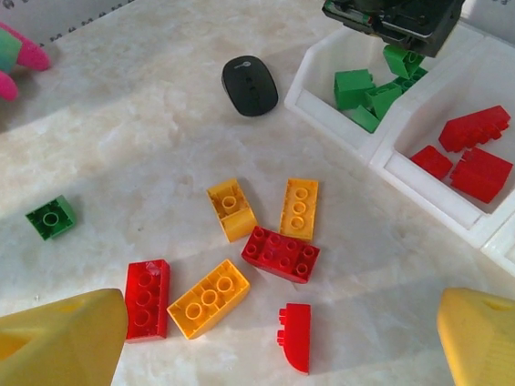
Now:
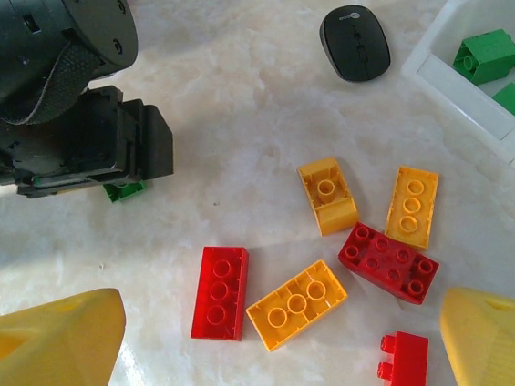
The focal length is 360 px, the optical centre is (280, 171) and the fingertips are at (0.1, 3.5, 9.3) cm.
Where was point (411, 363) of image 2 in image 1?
[297, 326]
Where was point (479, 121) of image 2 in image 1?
[343, 137]
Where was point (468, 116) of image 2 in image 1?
[336, 134]
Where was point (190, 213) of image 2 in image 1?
[117, 240]
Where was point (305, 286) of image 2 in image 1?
[216, 282]
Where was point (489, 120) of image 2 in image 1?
[350, 135]
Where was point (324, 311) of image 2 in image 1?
[231, 299]
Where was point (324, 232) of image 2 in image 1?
[231, 238]
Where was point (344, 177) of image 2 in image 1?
[243, 192]
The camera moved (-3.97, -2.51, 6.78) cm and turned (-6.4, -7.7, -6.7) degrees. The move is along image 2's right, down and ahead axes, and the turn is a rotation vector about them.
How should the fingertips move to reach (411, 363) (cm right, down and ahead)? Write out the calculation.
Match in image 1: (297, 326)
Lens distortion: small
Without the rotation = (297, 326) rotated by (6.4, 7.7, 6.7) degrees = (329, 286)
Parallax in x = 329 − 411 = -82 px
Pixels from centre = 329 − 280 = 49 px
Depth = (focal length × move right − pixels from centre × move ahead) ÷ parallax = (360 × (-3.97) − 49 × 6.78) ÷ (-82) = (-1429.2 − 332.22) ÷ (-82) = -1761.42 ÷ (-82) = 21.5 cm
Right of the camera ≈ 7.9 cm
Down from the camera ≈ 11.6 cm
From the fingertips = (right, down, depth) − fingertips = (7.9, 11.6, 21.5) − (0.1, 3.5, 9.3) = (7.8, 8.1, 12.2) cm
If I closed now, would that point be between the fingertips? no
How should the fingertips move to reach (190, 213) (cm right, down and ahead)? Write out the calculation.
Match in image 1: (117, 240)
Lens distortion: small
Without the rotation = (117, 240) rotated by (6.4, 7.7, 6.7) degrees = (170, 181)
Parallax in y = 181 − 213 = -32 px
Pixels from centre = 181 − 171 = 10 px
Depth = (focal length × move down − pixels from centre × move ahead) ÷ parallax = (360 × (-2.51) − 10 × 6.78) ÷ (-32) = (-903.6 − 67.8) ÷ (-32) = -971.4 ÷ (-32) = 30.4 cm
Right of the camera = (x − centre x) × depth ÷ focal length = (190 − 280) × 30.4 ÷ 360 = -7.6 cm
Down from the camera = (y − centre y) × depth ÷ focal length = (213 − 171) × 30.4 ÷ 360 = 3.5 cm
From the fingertips = (right, down, depth) − fingertips = (-7.6, 3.5, 30.4) − (0.1, 3.5, 9.3) = (-7.7, 0.0, 21.1) cm
If I closed now, would that point be between the fingertips? no
